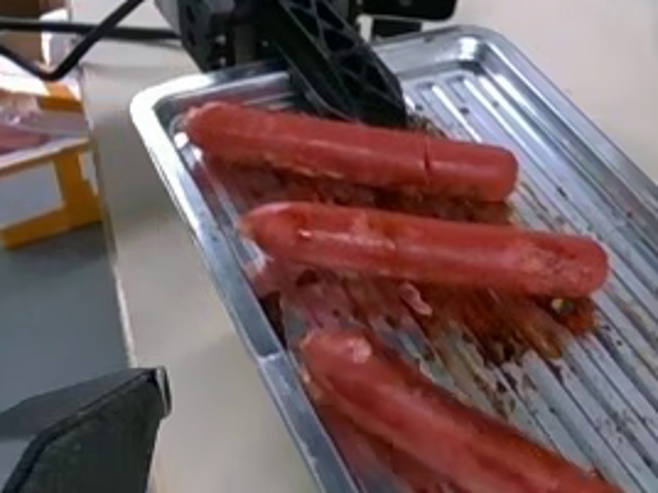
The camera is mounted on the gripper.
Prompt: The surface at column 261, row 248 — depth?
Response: approximately 27 centimeters

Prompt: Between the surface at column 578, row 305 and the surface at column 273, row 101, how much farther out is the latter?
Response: approximately 5 centimeters

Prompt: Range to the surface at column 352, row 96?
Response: approximately 32 centimeters

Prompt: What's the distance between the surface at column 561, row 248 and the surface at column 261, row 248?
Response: approximately 8 centimeters

